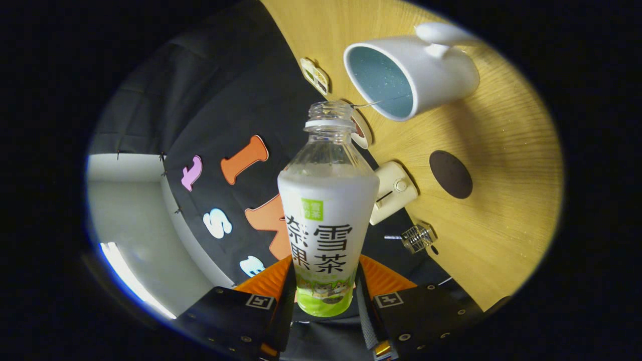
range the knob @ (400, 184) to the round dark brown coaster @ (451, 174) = 15.3 centimetres
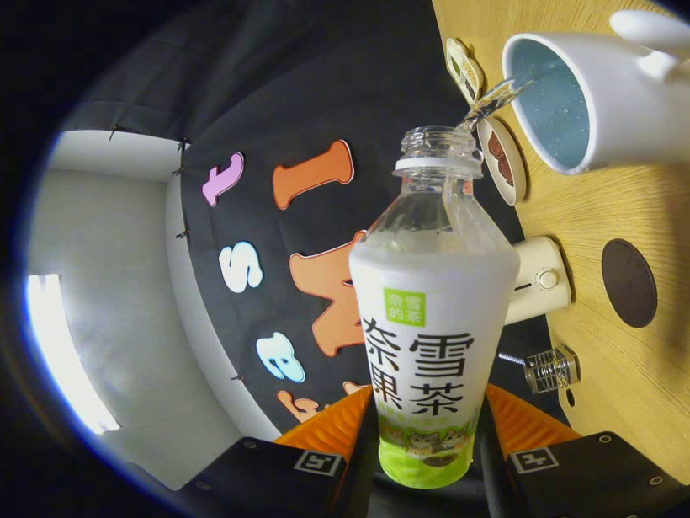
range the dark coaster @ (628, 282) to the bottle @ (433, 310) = 24.0 centimetres
